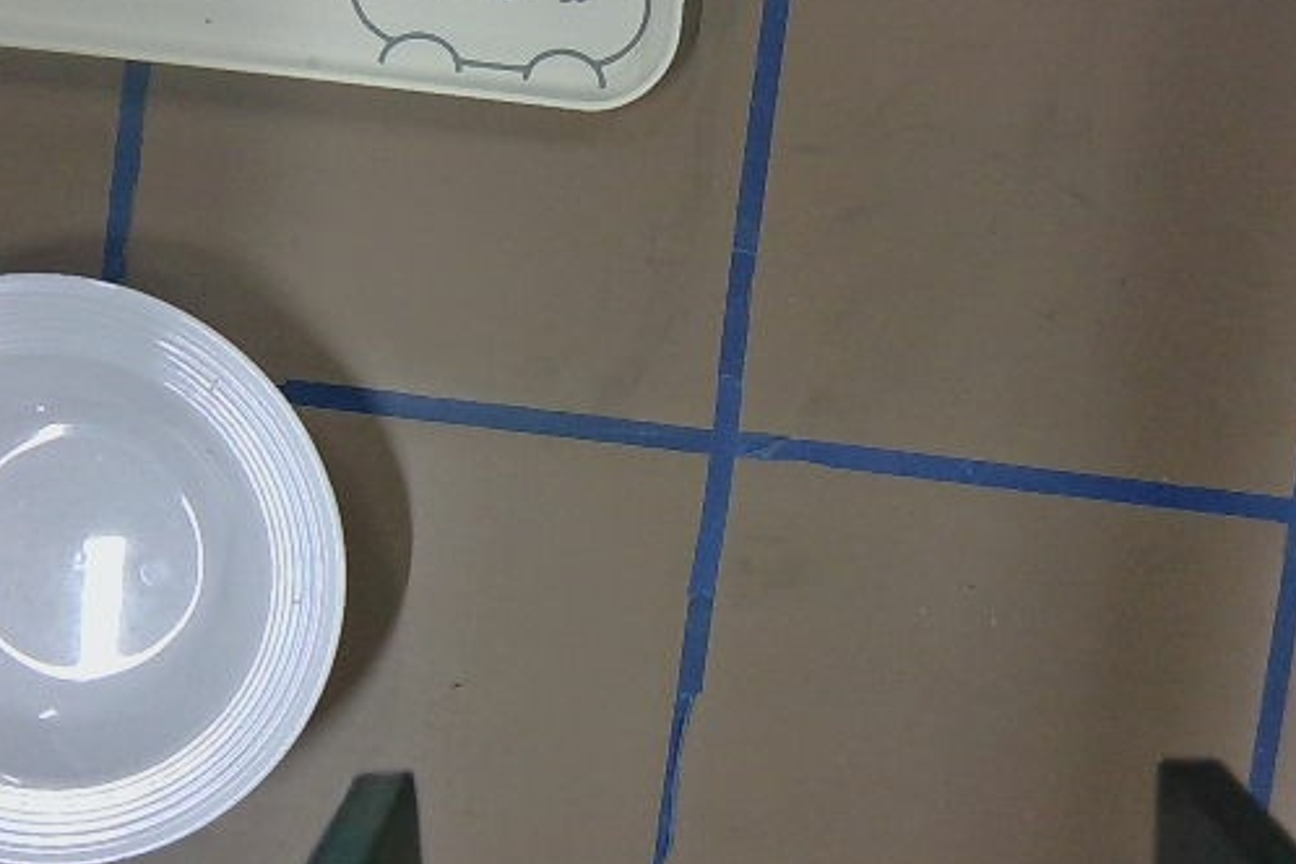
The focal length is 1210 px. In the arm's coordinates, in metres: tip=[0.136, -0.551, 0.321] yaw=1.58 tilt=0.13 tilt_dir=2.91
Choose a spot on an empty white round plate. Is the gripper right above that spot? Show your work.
Empty white round plate: at (81, 563)
Going straight down, the gripper lands at: (699, 511)
Error right in the image ≈ -0.244 m
Error up in the image ≈ -0.013 m
Image right, in the arm's axes = (cos(yaw), sin(yaw)) = (cos(1.58), sin(1.58)) = (-0.009, 1.000)
Image up, in the arm's axes = (-sin(yaw), cos(yaw)) = (-1.000, -0.009)
Move = error right * image right + error up * image up = -0.244 * (-0.009, 1.000) + (-0.013) * (-1.000, -0.009) = (0.015, -0.244) m
New position = tip + move = (0.136, -0.551) + (0.015, -0.244) = (0.151, -0.795) m
Distance to move = sqrt(0.015^2 + (-0.244)^2) = 0.244 m
Lined up (within 0.02 m)? 0.244 >= 0.02, so no
